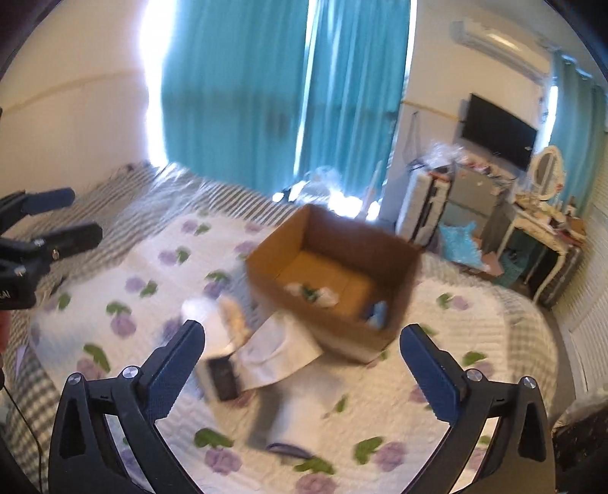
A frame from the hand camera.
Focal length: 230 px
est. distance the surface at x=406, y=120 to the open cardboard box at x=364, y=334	206 cm
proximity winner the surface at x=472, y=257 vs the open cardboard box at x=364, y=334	The open cardboard box at x=364, y=334
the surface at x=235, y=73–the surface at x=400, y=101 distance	144 cm
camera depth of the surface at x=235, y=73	112 cm
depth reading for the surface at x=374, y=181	209 cm
